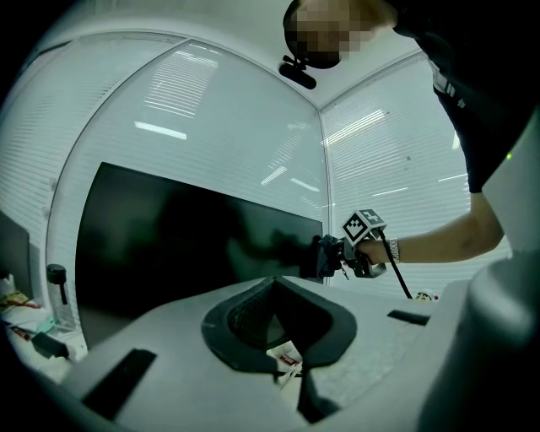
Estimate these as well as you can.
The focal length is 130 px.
Prompt: Along the viewing direction, how far away is the spot at pixel (177, 146)?
(1) 14 inches (2) 6 inches
Response: (1)

Prompt: Can you tell how far the monitor seen at (170, 245) is from the camera?
(1) 7 inches (2) 3 inches (3) 15 inches (4) 2 inches
Response: (1)

Prompt: What's the camera depth reading for the cloth seen at (326, 257)?
(1) 5 inches (2) 3 inches (3) 8 inches (4) 15 inches
Response: (4)

Prompt: How far is the spot at pixel (354, 153) beyond the spot at pixel (233, 180) as seen from the camera?
(1) 15 inches (2) 22 inches (3) 10 inches
Response: (3)

Prompt: Need the farther of the spot at pixel (375, 206) and the spot at pixel (230, 262) from the camera.
(1) the spot at pixel (375, 206) (2) the spot at pixel (230, 262)
Response: (1)

Prompt: Please tell me the depth of the spot at pixel (226, 129) as seen from the camera.
(1) 10 inches (2) 19 inches (3) 34 inches (4) 63 inches
Response: (2)

